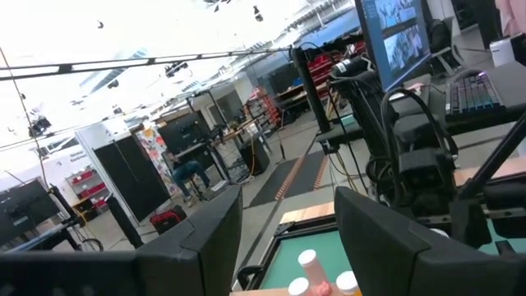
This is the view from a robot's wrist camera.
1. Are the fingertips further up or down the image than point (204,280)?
up
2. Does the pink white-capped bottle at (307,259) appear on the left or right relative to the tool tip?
right
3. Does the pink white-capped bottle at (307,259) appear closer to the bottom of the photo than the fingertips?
yes
